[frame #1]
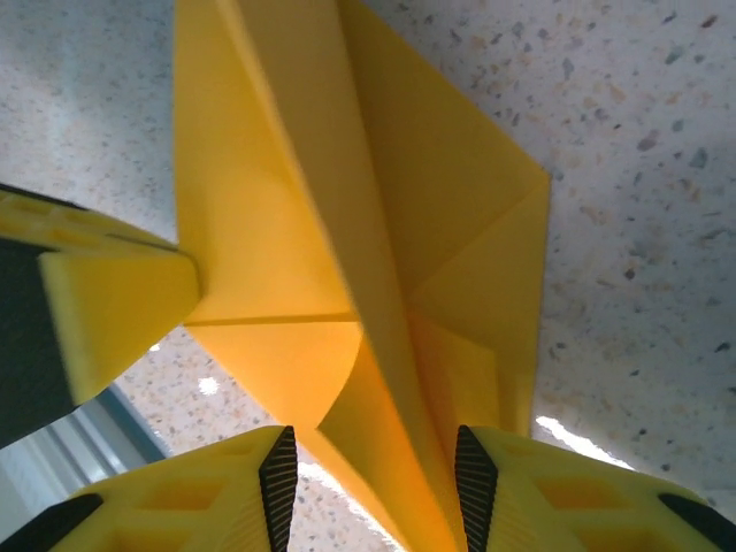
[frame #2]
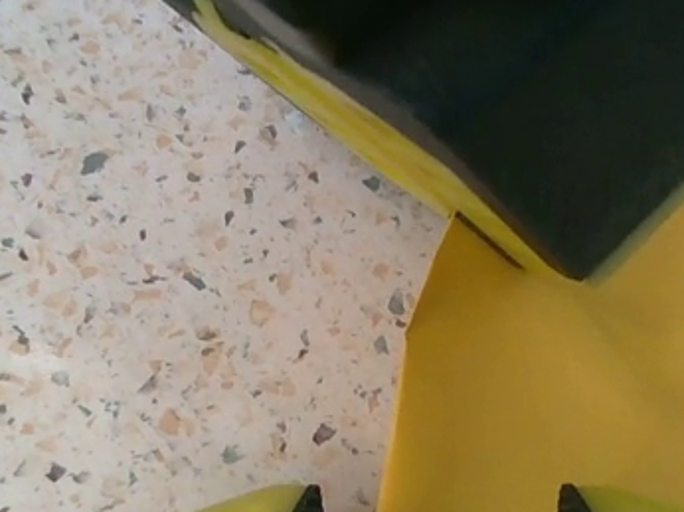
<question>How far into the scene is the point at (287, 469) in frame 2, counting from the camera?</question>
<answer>12.2 cm</answer>
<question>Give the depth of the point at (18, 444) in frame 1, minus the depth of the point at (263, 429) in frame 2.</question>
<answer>18.4 cm</answer>
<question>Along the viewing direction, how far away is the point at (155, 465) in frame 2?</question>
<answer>12.2 cm</answer>
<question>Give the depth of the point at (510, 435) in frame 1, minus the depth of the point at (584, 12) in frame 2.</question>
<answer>2.9 cm</answer>
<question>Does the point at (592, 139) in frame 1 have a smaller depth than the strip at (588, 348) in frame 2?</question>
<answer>yes</answer>
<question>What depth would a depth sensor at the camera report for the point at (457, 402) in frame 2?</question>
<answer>12.1 cm</answer>
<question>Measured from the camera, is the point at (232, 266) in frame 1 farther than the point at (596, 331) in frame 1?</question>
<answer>yes</answer>
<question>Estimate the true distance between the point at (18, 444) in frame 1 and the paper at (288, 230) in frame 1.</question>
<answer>31.7 cm</answer>
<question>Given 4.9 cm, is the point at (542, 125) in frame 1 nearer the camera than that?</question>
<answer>no</answer>
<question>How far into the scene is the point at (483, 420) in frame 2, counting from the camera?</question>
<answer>12.1 cm</answer>
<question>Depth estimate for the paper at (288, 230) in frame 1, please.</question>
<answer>12.0 cm</answer>
